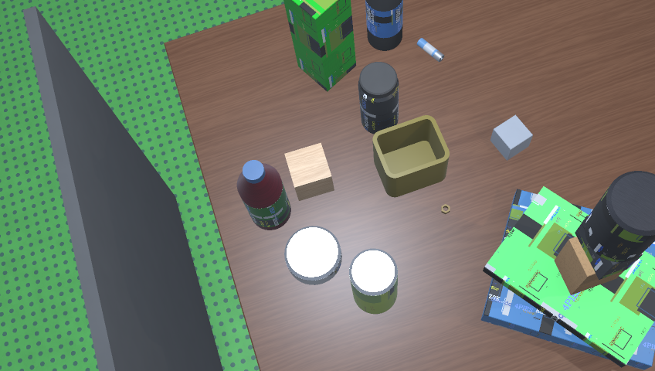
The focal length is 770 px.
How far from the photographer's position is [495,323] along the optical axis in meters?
1.10

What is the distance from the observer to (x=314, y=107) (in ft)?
4.17

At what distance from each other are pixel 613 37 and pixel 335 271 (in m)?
0.61

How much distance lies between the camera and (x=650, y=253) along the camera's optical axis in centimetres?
109.6

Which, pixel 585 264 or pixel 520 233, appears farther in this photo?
pixel 520 233

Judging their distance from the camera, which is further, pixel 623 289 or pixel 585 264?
pixel 623 289

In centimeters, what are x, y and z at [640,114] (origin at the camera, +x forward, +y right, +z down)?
(121.8, 49.9, -11.3)

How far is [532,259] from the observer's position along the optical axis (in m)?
1.08

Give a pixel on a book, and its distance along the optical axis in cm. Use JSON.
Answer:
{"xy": [542, 285], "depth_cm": 107.0}

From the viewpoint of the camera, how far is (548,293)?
1065mm

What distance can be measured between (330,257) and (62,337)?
0.97 metres

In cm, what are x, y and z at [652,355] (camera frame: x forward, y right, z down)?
(104.4, 44.3, 23.1)

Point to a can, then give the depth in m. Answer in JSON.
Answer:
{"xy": [374, 280], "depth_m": 1.027}

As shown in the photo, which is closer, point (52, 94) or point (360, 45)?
point (52, 94)

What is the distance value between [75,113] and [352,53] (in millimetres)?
450

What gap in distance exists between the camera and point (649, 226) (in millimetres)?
805

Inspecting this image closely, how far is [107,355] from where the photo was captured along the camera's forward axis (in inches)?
37.96

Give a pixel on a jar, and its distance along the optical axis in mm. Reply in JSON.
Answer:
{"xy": [378, 97], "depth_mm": 1121}

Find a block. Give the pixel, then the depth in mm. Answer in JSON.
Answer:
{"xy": [310, 171], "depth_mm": 1163}

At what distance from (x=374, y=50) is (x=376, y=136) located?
214mm

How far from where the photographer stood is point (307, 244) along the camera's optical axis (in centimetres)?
114.5
